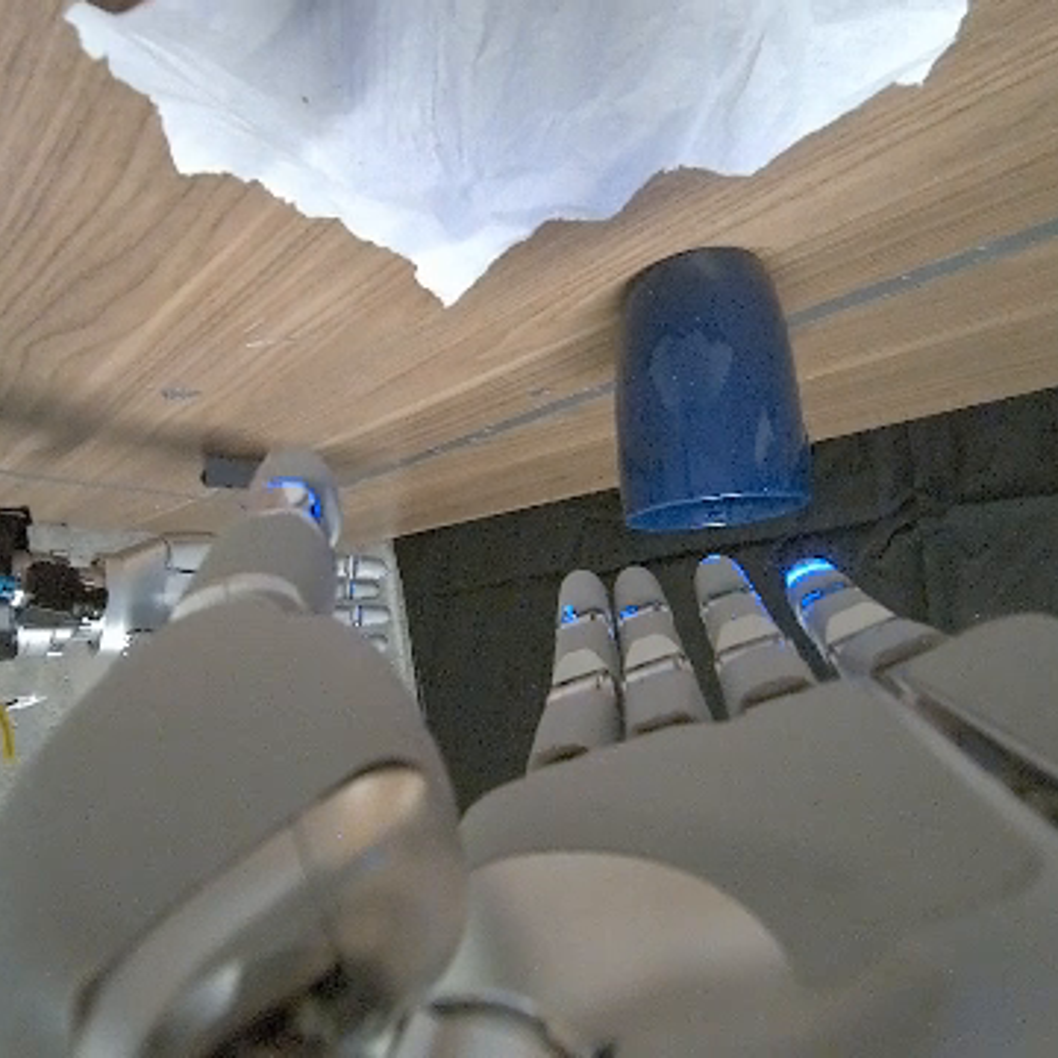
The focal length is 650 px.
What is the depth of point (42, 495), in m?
0.64
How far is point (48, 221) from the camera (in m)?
0.25
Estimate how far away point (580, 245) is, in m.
0.28
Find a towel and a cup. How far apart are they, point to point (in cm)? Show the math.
Towel: at (515, 107), depth ≈ 20.1 cm
Cup: at (712, 383), depth ≈ 27.9 cm
Offset in the image plane ≈ 10.6 cm
Depth offset = 27.9 - 20.1 = 7.8 cm
Total distance = √(offset in the image plane² + depth offset²) = √(10.6² + 7.8²) = 13.2 cm
